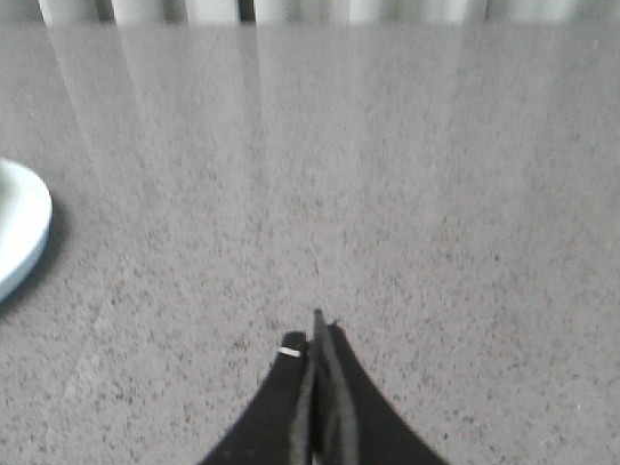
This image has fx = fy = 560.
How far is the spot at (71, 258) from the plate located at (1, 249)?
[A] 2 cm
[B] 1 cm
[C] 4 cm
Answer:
C
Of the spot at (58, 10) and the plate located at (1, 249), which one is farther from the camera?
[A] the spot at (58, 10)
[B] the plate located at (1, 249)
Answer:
A
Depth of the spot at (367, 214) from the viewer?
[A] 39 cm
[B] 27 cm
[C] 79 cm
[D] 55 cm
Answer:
A
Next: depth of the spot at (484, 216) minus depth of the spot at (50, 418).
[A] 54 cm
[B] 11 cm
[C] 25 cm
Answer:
B
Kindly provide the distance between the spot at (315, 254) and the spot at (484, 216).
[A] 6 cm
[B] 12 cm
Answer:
B
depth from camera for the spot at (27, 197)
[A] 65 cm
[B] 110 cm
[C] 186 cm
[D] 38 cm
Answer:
D
